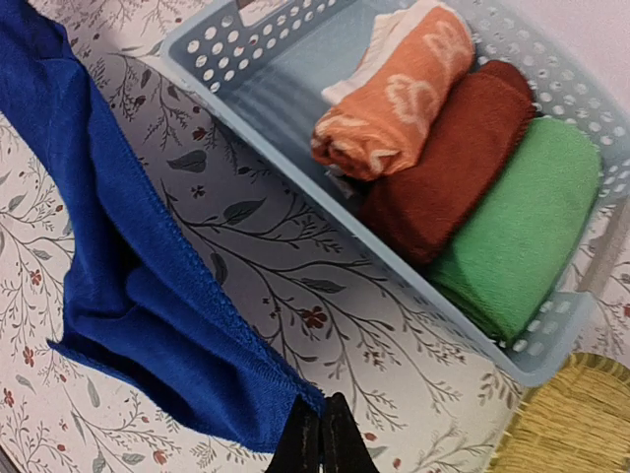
Say which is nearer to the lens: the spot at [215, 155] or the spot at [502, 302].
Answer:
the spot at [502, 302]
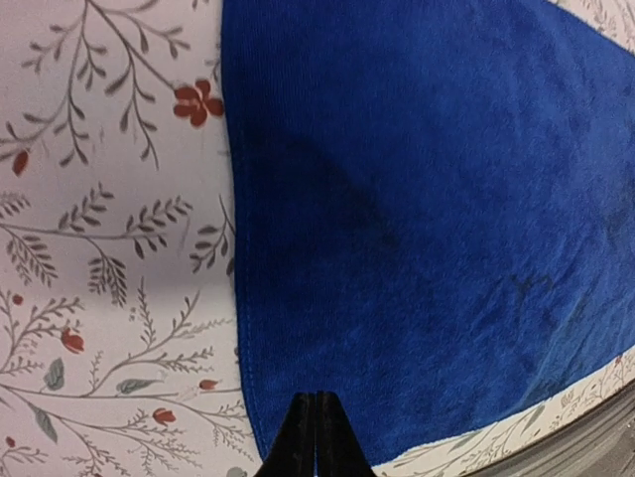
Say which is nearer to the lens: the spot at [430, 176] or the spot at [452, 417].
Answer:
the spot at [430, 176]
